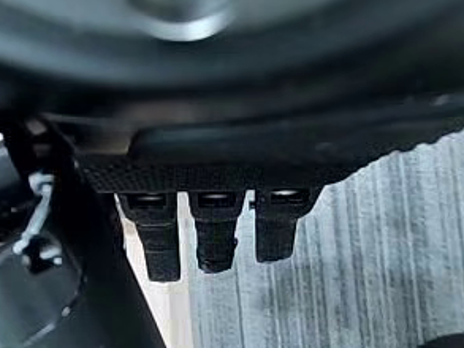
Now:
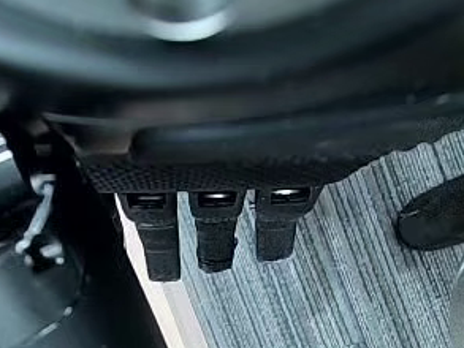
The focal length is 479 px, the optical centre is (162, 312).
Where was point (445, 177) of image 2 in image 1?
out of view
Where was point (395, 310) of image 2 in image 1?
out of view
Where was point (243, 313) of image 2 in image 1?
out of view
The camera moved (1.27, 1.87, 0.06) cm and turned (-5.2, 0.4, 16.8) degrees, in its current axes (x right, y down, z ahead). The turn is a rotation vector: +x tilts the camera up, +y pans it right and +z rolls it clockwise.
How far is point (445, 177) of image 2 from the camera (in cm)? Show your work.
In image 1: out of view, so can't triangulate
Estimated depth ~ 55.4 cm
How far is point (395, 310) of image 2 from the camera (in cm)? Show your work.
In image 1: out of view, so can't triangulate
Estimated depth ~ 60.8 cm
